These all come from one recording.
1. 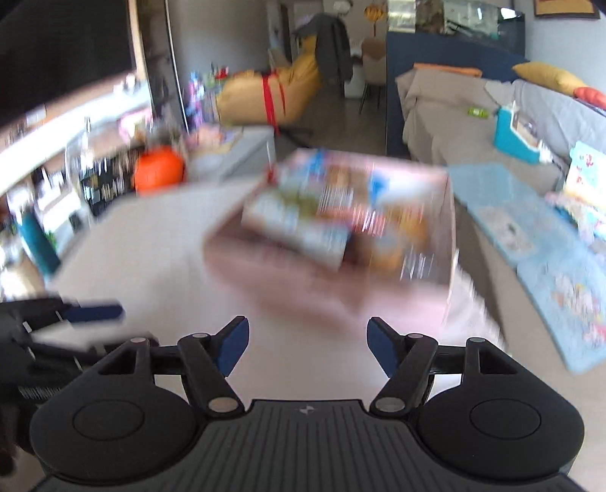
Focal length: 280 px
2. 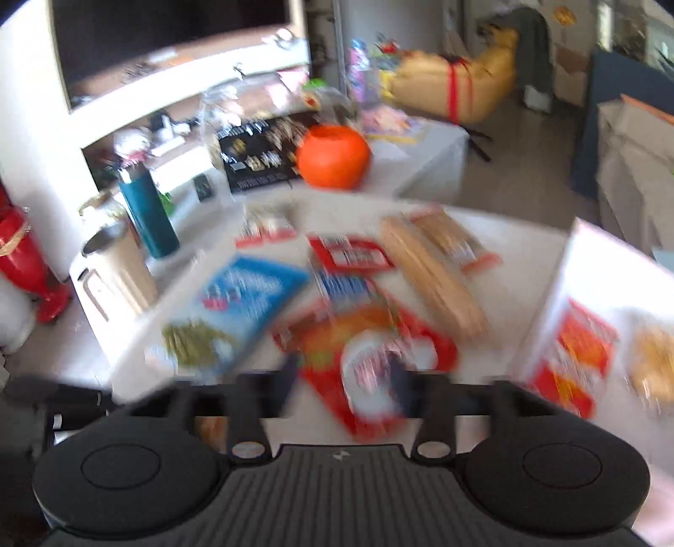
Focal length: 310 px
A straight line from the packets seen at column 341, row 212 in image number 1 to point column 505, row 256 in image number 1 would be 35.2 centimetres long.
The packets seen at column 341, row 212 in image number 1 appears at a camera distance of 22.5 centimetres.
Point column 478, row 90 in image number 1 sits 116.5 centimetres from the camera.
